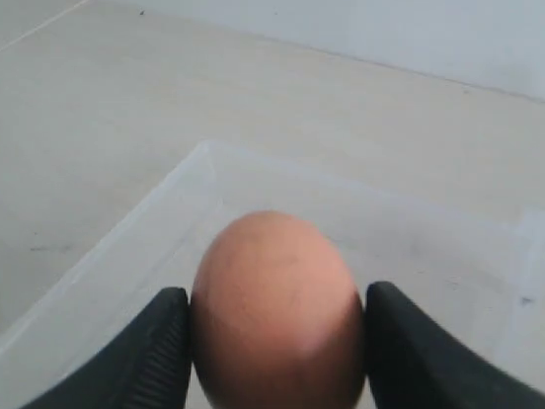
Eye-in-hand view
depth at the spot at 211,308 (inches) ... 4.2
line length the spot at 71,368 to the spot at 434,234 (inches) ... 9.8
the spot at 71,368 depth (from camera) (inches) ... 12.8
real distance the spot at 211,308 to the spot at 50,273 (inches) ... 12.5
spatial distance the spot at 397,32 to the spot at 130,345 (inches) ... 17.7
